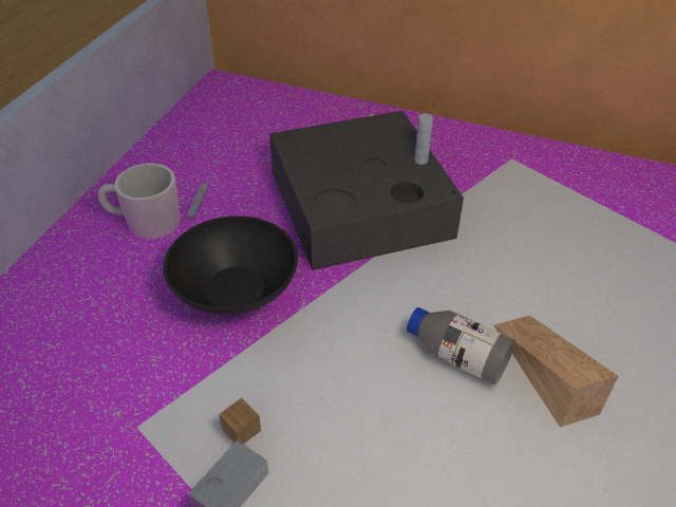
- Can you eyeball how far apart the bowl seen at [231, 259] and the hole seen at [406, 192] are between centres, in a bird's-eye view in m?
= 0.23
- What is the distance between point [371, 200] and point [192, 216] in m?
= 0.24
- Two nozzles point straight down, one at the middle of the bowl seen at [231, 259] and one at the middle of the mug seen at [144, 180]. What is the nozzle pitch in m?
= 0.18
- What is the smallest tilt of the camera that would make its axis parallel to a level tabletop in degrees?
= 44
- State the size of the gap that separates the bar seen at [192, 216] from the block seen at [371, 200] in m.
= 0.09
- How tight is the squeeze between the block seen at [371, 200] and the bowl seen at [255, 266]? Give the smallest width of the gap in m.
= 0.02
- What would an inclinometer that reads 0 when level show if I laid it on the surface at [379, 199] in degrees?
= 0
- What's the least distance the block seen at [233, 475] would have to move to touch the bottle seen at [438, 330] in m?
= 0.21
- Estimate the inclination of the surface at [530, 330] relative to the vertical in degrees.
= 65
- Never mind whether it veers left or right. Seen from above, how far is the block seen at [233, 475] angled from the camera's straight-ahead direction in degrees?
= 35
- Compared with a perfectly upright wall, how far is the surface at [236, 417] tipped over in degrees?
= 90
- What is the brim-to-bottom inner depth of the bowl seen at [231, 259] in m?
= 0.05
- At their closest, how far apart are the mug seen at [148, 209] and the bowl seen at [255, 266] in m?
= 0.06
